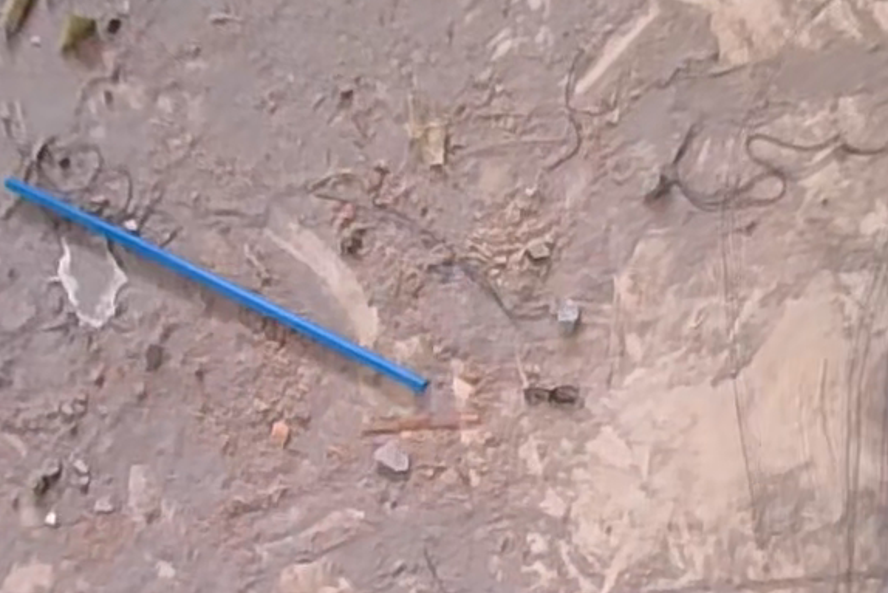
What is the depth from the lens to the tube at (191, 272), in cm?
50.2
